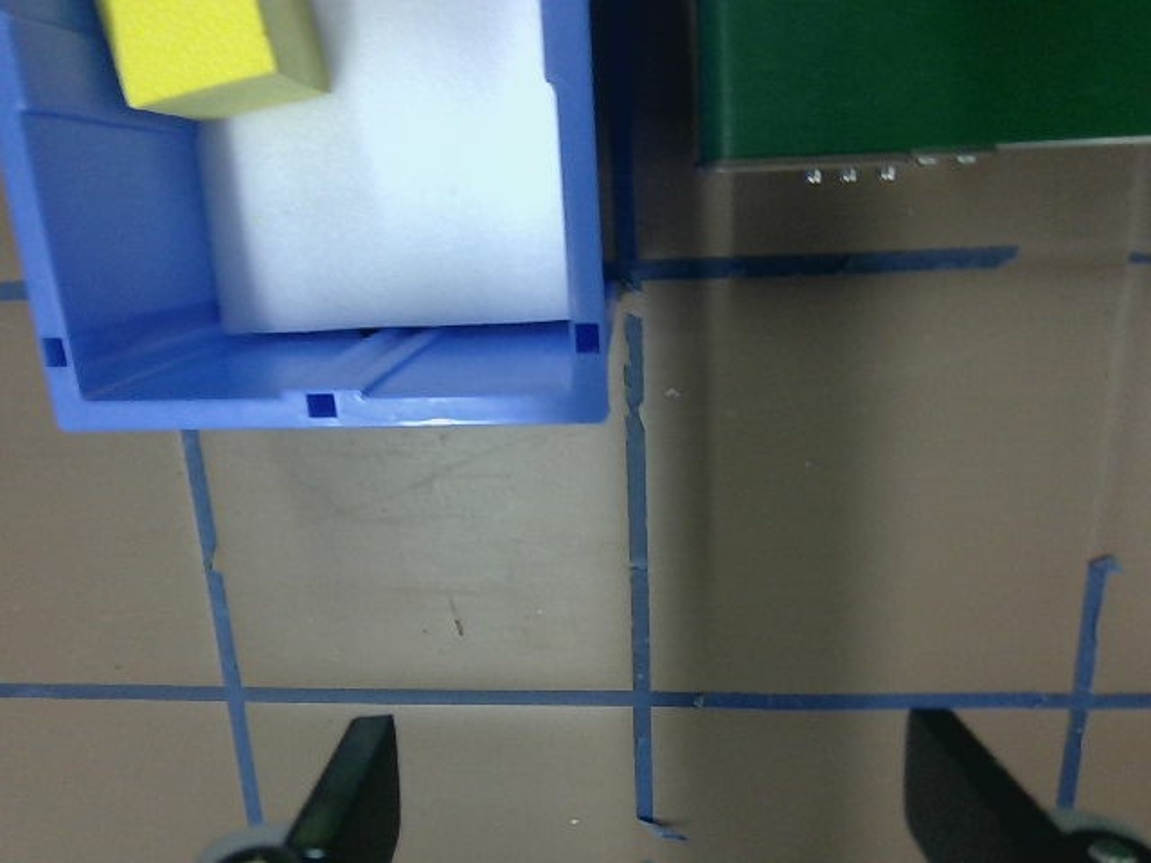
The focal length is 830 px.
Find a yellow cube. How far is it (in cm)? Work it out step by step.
Location: (207, 54)
Endpoints: (114, 60), (322, 60)
Apparent size = 322 − 114 = 208 px
True size ≈ 8.1 cm
Depth = focal length × true size / apparent size = 830 × 8.1 / 208 = 32.3 cm
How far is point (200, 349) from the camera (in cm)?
37.4
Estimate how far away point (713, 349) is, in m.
0.417
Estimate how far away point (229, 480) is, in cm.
45.6
